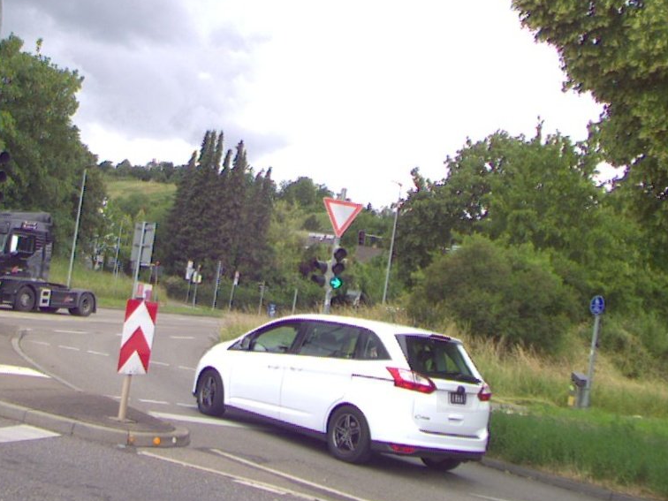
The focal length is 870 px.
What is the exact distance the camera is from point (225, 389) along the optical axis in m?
11.8

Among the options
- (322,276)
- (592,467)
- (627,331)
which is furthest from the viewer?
(322,276)

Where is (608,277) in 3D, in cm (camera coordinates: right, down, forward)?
(985, 101, 3405)

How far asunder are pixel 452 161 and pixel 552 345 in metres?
22.5

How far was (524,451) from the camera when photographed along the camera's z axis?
1238 centimetres

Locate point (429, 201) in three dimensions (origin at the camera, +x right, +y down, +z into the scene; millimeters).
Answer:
(4640, -2354, 45718)

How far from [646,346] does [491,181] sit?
15804 mm

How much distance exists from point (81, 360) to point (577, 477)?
9707 mm

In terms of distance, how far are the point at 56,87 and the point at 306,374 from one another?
181 ft

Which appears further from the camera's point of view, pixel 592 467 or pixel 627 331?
pixel 627 331

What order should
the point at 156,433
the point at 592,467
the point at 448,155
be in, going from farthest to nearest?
1. the point at 448,155
2. the point at 592,467
3. the point at 156,433

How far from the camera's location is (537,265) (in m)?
28.3

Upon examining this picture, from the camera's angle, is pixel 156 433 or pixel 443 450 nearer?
pixel 156 433

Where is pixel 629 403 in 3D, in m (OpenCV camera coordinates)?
(7.89, 4.04, 25.25)

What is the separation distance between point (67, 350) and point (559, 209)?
23012mm

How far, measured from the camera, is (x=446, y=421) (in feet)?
32.2

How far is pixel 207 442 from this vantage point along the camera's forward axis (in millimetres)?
9225

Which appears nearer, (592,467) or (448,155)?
(592,467)

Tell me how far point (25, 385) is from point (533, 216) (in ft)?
87.3

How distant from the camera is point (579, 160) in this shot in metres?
37.1

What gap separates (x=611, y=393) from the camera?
25.1 metres

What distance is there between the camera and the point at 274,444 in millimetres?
10253

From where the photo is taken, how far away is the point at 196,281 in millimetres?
71824
